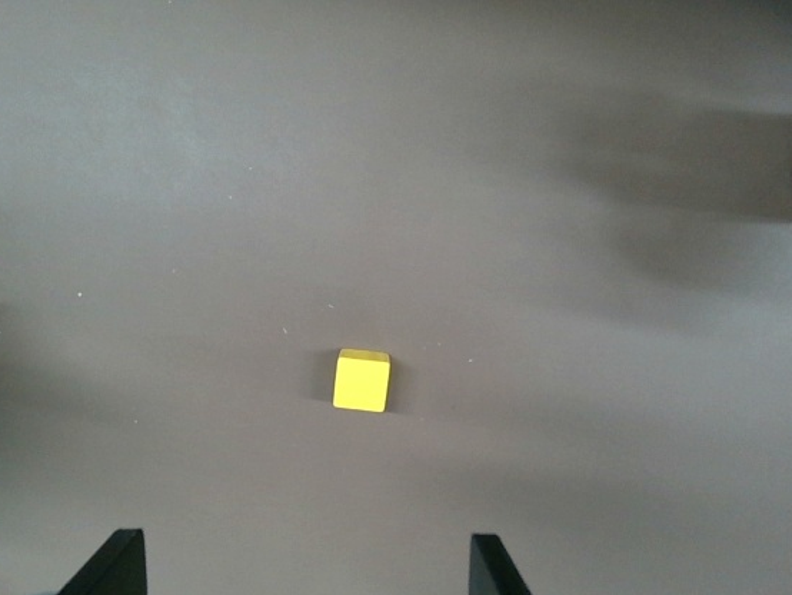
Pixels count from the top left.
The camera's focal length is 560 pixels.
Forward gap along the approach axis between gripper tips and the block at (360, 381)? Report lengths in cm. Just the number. 36.4
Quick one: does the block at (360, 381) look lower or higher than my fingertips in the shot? higher
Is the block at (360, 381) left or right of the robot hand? right
